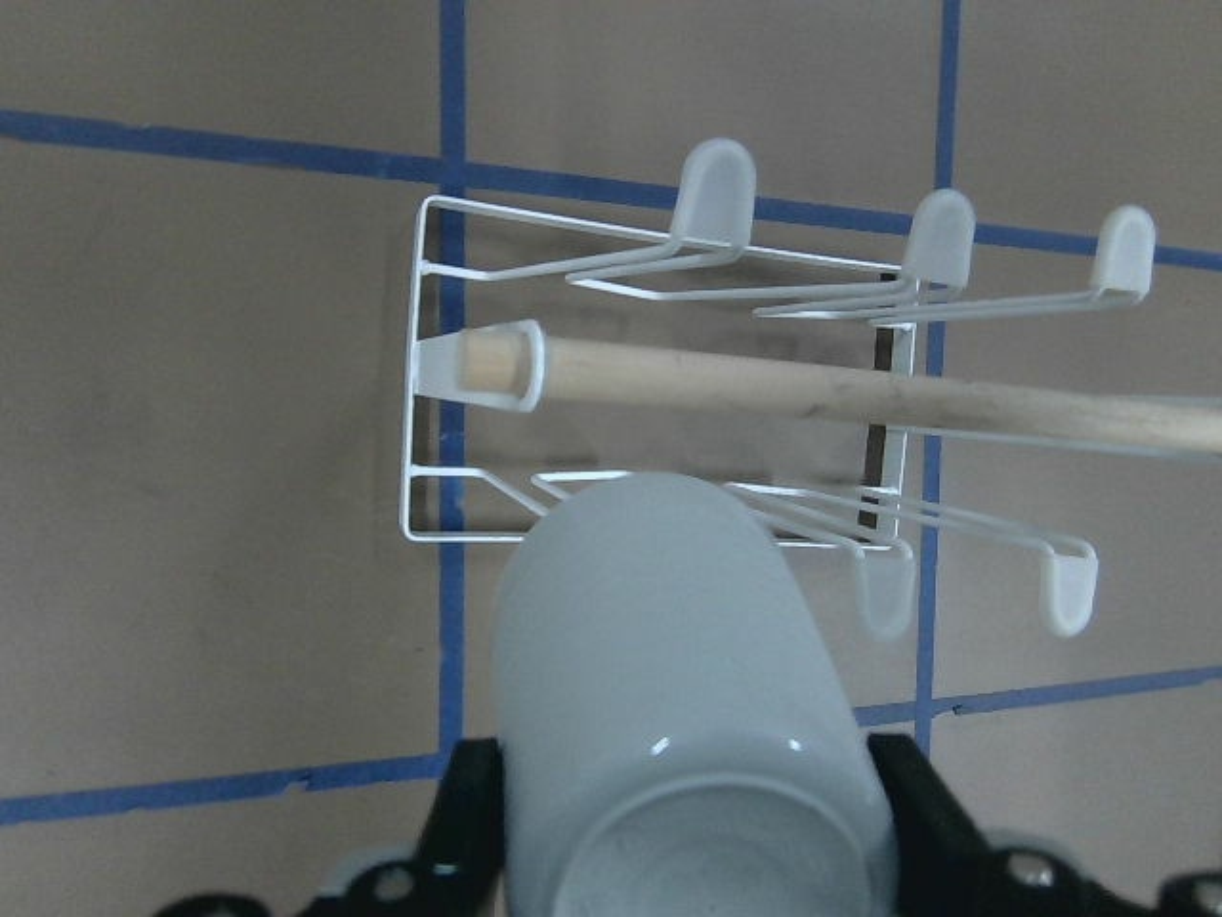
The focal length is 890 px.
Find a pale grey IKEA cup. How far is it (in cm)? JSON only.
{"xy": [690, 774], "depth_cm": 11.6}
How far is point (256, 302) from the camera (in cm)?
32.7
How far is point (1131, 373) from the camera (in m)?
0.48
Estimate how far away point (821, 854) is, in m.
0.12
